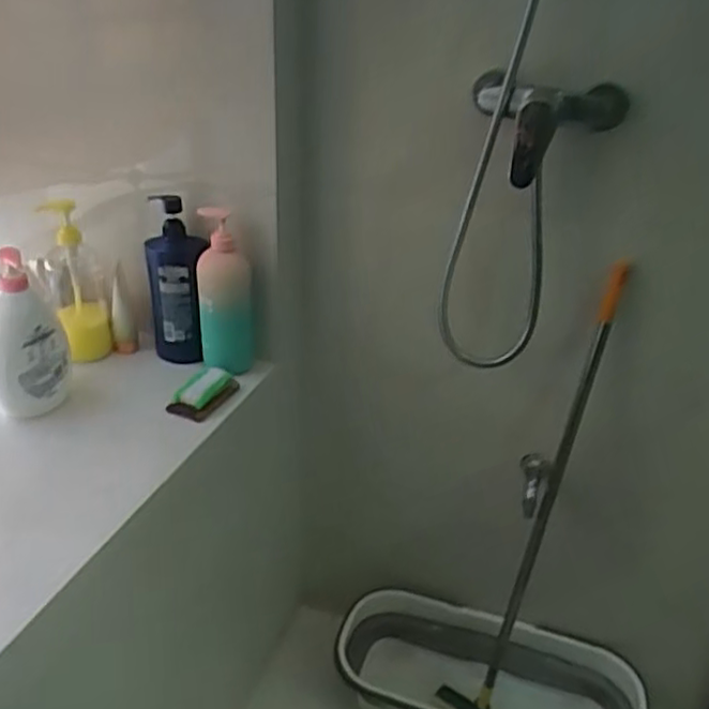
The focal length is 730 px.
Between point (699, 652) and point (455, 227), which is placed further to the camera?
point (699, 652)

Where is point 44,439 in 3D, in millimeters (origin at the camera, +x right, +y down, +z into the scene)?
(-430, 118, 1016)

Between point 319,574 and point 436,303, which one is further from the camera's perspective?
point 319,574

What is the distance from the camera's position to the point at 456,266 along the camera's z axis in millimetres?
1141

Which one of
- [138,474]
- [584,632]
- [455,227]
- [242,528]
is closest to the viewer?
[138,474]

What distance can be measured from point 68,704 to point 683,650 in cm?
109.3

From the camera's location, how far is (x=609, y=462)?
1.363m

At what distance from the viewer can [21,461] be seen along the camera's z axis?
965mm

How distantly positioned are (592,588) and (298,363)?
28.71 inches

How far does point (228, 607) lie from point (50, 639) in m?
0.553

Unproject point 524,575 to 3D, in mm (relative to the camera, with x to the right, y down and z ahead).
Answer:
(314, 409, 1357)

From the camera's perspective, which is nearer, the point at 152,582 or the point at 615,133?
the point at 615,133

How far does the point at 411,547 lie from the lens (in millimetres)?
1431

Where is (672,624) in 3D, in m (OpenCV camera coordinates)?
(0.598, 0.509, 1.382)

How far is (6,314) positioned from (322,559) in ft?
2.502

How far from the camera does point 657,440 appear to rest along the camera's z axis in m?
1.323

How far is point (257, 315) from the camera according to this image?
120.8cm

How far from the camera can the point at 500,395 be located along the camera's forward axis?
4.052 feet

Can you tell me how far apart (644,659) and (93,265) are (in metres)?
1.249

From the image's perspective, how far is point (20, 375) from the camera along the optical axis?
1.018 m

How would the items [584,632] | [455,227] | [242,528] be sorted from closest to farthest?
[455,227] < [242,528] < [584,632]

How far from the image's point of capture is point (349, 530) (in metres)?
1.428

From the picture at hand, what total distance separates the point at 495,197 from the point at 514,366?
30.3 centimetres
